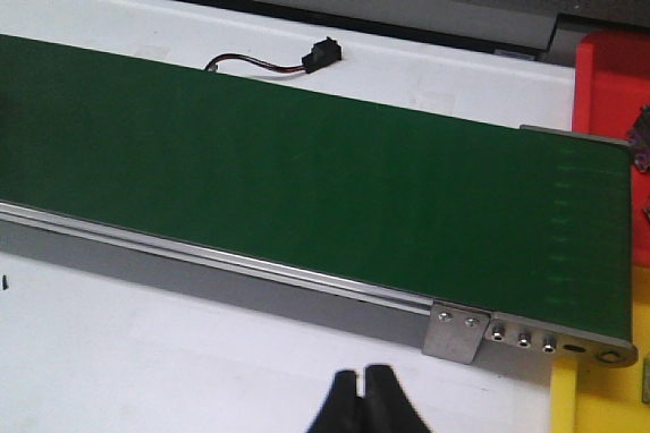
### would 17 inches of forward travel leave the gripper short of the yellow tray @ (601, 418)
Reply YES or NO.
NO

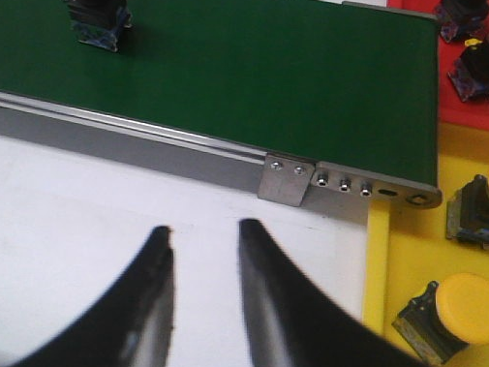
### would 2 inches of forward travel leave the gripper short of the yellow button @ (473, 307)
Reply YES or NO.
YES

